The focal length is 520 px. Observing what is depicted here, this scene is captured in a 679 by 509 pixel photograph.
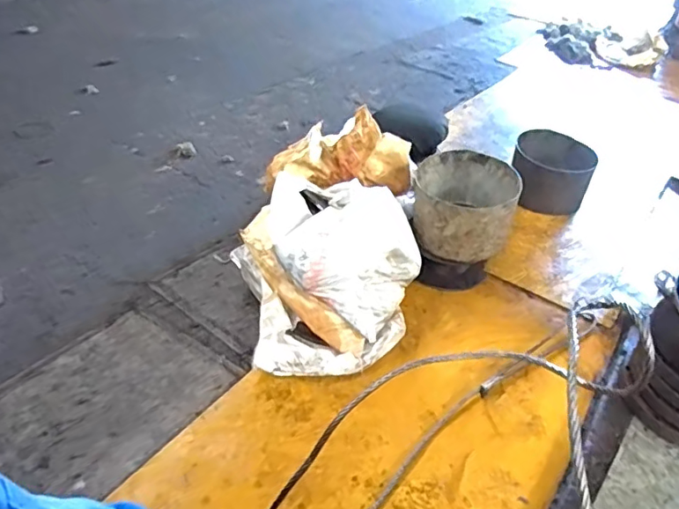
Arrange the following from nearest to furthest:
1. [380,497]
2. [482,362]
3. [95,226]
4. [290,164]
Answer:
[380,497] < [482,362] < [290,164] < [95,226]

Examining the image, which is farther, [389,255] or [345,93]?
[345,93]

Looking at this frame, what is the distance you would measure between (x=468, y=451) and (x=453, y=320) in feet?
1.249

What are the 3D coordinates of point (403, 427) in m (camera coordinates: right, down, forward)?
(0.141, 0.378, 1.137)

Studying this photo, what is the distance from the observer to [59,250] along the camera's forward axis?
1.502 metres

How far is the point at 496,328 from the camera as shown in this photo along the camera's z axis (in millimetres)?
1373

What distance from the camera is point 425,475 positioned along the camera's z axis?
1064 millimetres

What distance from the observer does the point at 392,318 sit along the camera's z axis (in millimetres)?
1318

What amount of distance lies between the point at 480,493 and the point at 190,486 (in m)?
0.568

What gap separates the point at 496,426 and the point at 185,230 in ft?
3.420

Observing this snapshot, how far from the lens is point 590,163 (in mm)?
1663

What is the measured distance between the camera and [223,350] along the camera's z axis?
1286mm

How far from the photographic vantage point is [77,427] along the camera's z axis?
1.107 meters

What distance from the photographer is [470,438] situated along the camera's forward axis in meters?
1.129

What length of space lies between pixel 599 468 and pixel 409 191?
0.864m

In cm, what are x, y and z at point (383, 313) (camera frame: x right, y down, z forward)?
(11.1, 14.8, 130.6)

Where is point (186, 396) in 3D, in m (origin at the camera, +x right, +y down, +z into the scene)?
(-0.334, 0.312, 1.182)

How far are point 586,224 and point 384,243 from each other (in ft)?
2.819

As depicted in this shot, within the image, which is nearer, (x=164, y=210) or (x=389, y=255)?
(x=389, y=255)

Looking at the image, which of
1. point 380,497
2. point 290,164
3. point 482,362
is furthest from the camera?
point 290,164

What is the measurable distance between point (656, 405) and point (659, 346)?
0.166 metres

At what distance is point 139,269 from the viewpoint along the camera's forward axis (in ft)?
4.859

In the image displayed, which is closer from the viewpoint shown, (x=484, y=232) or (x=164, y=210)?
(x=484, y=232)
